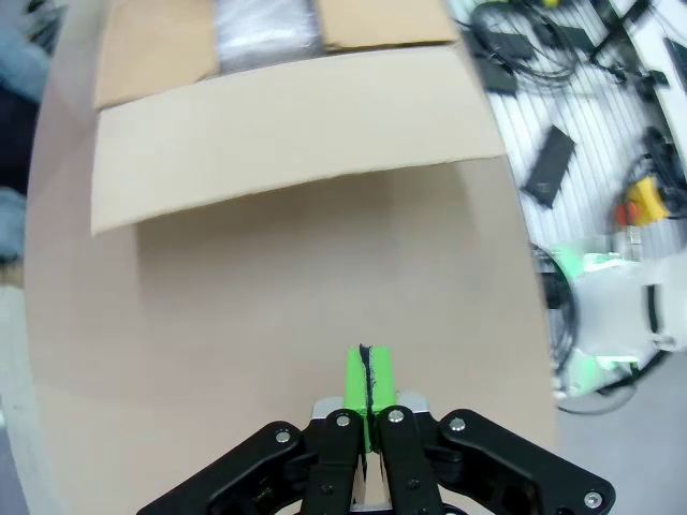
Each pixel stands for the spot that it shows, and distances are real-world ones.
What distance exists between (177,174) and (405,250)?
0.746ft

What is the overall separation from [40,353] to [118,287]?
14.0 cm

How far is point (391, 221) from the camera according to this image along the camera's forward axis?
39.1cm

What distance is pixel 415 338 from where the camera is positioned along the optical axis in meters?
0.371

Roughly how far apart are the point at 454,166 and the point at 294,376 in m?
0.276

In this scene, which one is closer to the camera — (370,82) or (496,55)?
(370,82)

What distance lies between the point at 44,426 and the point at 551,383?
0.584m

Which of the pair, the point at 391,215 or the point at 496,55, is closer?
the point at 391,215

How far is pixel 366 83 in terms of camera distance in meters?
0.298

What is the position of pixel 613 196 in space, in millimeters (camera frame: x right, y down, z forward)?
(491, -118, 576)

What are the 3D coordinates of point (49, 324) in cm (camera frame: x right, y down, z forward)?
(-33.4, 7.2, 35.2)

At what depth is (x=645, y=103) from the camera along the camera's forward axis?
0.623 meters

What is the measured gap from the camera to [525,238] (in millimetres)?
395

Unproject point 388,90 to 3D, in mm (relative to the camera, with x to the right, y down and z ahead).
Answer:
(37, -140, 296)

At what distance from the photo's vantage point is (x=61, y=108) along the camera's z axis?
39.7cm

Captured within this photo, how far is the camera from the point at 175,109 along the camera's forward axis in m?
0.288

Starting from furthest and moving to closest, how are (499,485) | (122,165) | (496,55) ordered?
(496,55), (122,165), (499,485)

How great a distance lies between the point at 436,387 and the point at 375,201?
7.81 inches

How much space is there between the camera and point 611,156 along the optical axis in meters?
0.592

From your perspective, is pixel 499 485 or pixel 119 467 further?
pixel 119 467

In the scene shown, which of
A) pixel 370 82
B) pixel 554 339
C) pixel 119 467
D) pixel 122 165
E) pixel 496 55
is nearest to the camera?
pixel 122 165

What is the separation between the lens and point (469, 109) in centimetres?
29.1

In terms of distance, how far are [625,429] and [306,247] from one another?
47.36 inches
